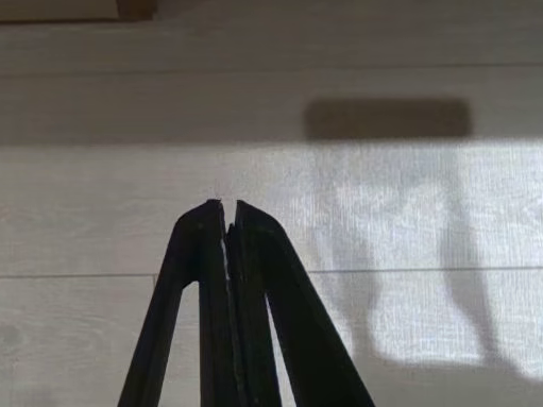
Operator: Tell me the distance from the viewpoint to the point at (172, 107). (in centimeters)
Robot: about 66.2 cm
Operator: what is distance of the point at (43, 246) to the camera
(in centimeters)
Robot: about 61.6 cm
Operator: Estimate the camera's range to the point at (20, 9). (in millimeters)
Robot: about 638 mm
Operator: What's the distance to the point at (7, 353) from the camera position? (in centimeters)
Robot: about 58.9 cm
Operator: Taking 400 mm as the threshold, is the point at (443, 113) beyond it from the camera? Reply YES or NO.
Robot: YES
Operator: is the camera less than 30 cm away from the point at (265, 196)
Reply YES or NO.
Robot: NO
